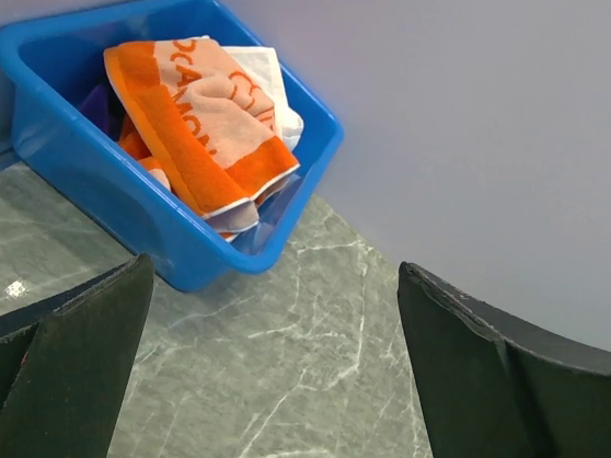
the spot at (311, 182) depth ... 21 inches
the spot at (483, 311) depth ... 4 inches
the spot at (379, 213) depth ... 30 inches
the spot at (601, 425) depth ... 2 inches
the spot at (358, 273) depth ... 28 inches
